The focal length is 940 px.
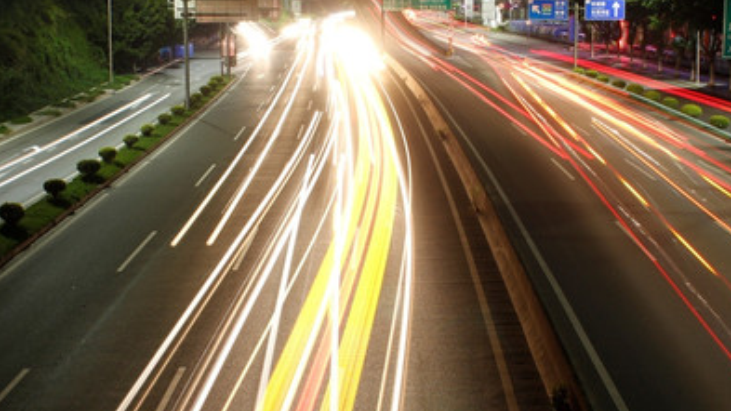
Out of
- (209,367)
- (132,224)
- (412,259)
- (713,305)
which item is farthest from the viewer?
(132,224)

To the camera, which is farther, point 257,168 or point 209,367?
point 257,168

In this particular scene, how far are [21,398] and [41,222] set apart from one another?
15.3 m

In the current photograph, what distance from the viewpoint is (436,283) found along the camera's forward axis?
1058 inches

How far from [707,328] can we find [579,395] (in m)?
7.55

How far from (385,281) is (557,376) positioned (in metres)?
8.68

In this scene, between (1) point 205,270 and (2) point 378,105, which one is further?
(2) point 378,105

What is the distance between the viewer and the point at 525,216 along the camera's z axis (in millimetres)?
34958

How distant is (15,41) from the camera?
70383mm

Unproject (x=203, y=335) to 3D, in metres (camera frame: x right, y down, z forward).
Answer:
(-3.94, 3.17, 22.94)

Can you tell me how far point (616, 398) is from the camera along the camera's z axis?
19.1 metres

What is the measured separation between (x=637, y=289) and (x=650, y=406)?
795 centimetres

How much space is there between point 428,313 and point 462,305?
109 centimetres

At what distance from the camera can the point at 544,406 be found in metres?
18.7

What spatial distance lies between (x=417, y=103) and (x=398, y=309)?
145ft

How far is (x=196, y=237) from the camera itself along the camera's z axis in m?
32.8

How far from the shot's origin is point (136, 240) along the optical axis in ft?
106

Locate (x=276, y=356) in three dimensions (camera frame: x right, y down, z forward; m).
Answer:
(-2.03, 3.43, 21.39)

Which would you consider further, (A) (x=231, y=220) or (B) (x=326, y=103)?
(B) (x=326, y=103)

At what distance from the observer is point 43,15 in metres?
79.7

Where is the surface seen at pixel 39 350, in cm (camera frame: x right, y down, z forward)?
(-768, 342, 2231)

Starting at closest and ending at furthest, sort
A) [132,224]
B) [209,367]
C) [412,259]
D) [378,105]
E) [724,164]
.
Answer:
[209,367]
[412,259]
[132,224]
[724,164]
[378,105]

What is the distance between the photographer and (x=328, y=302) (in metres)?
25.1
